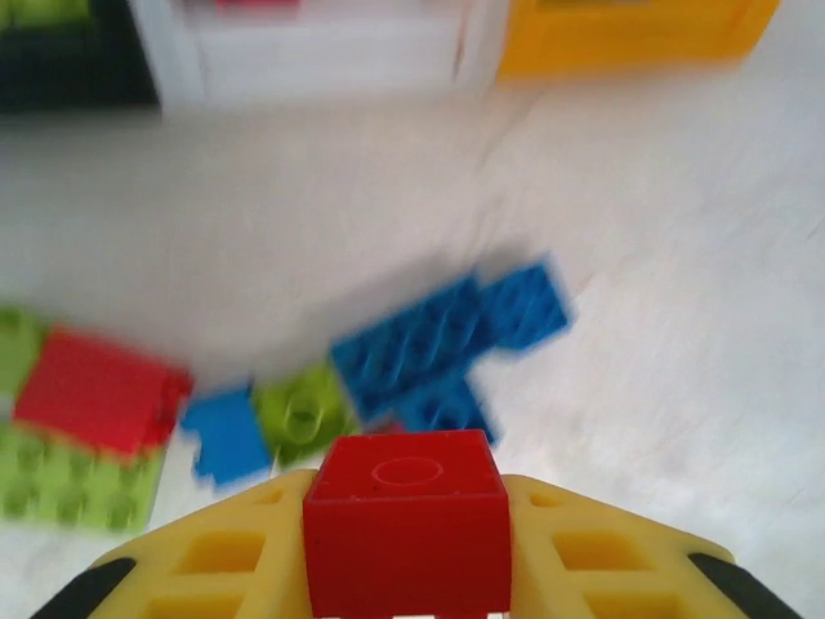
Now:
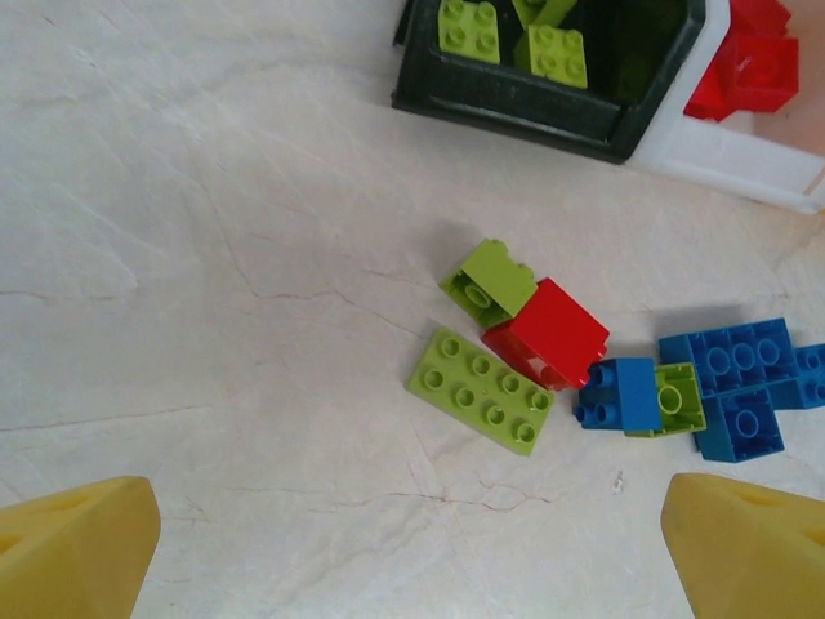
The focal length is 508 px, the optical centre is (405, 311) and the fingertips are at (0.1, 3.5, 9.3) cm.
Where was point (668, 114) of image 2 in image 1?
[155, 26]
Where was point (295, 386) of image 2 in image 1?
out of view
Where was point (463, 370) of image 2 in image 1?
[15, 468]
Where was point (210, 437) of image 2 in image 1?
out of view
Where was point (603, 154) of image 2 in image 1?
[112, 104]
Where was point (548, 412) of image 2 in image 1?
[158, 477]
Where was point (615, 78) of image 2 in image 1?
out of view
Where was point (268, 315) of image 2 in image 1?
out of view
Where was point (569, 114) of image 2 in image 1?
[18, 62]
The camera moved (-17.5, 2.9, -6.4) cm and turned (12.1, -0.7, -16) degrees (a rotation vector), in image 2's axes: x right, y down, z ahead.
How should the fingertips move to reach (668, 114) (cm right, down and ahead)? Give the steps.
Match in image 1: (155, 26)
Lens distortion: small
Corrected for the turn = (155, 26) rotated by (-12.1, 0.7, 16) degrees = (252, 105)
Parallax in x = 252 - 668 = -416 px
Pixels from centre = 252 - 405 = -153 px
Depth = (focal length * move right - pixels from centre * move ahead) / parallax = (508 * (-17.5) - (-153) * (-6.4)) / (-416) = (-8890 - 979.2) / (-416) = -9869.2 / (-416) = 23.7 cm
Right of the camera ~ 12.4 cm
Down from the camera ~ -9.3 cm
Offset = (right, down, depth) - fingertips = (12.4, -9.3, 23.7) - (0.1, 3.5, 9.3) = (12.3, -12.8, 14.4) cm
If I closed now, would that point be between the fingertips? no
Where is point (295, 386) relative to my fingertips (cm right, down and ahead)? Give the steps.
Match in image 1: out of view, so can't triangulate
Depth ~ 21.6 cm
Right of the camera = (x - centre x) * depth / focal length = (295 - 405) * 21.6 / 508 = -4.7 cm
Down from the camera = (y - centre y) * depth / focal length = (386 - 311) * 21.6 / 508 = 3.2 cm
Offset = (right, down, depth) - fingertips = (-4.7, 3.2, 21.6) - (0.1, 3.5, 9.3) = (-4.8, -0.3, 12.3) cm
If I closed now, would that point be between the fingertips? no
